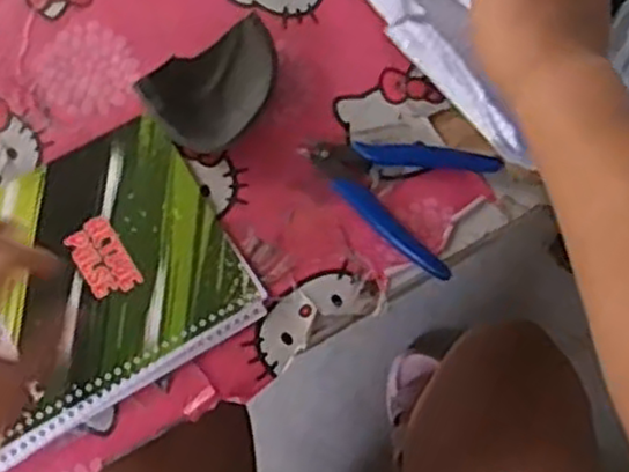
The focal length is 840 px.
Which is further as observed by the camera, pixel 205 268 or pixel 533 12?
pixel 205 268

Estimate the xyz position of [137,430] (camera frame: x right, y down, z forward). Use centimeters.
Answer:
(-10.5, 11.5, 49.9)

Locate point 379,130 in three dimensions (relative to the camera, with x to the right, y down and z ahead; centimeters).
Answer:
(4.2, -6.8, 54.6)

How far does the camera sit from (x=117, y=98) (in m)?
0.561

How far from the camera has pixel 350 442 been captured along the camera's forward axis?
118.3cm

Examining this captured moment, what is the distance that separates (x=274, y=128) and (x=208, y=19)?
9.3 cm

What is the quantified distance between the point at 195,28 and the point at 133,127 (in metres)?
0.083

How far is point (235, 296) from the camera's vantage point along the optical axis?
0.516 meters

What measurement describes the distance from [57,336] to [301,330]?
14.6cm

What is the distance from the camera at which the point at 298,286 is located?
0.521 metres

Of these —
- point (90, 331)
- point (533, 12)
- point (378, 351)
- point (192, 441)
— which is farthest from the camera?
point (378, 351)

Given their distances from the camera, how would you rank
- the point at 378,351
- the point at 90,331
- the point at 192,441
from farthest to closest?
the point at 378,351 > the point at 192,441 > the point at 90,331

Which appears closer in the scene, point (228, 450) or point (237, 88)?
point (237, 88)

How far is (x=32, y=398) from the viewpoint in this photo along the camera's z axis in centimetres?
49.9

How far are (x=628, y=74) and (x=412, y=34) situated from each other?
0.138m

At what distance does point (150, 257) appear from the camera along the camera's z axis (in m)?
0.524

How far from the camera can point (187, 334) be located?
510 millimetres

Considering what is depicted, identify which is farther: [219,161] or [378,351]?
[378,351]

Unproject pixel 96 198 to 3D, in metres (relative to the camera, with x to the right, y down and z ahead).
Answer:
(-0.136, -0.023, 0.536)

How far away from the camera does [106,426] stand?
499mm

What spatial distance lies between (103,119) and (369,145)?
174 mm

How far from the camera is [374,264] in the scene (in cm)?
52.4

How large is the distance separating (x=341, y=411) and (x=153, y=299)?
718 mm
